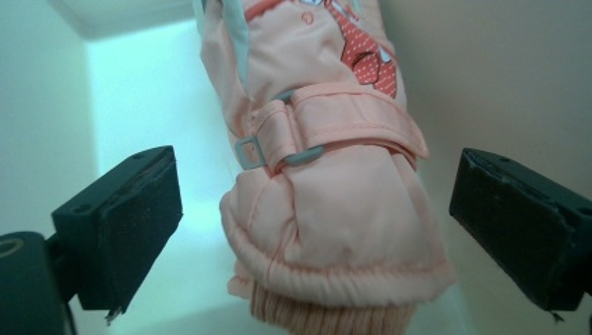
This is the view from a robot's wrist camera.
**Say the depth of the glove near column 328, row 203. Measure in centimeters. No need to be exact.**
9 centimeters

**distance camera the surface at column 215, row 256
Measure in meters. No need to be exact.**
0.18 meters

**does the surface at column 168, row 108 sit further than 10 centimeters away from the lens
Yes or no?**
yes

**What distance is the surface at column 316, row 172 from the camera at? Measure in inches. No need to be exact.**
4 inches

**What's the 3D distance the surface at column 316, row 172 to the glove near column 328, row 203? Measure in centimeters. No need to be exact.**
1 centimeter

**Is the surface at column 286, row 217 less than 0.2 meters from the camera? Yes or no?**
yes

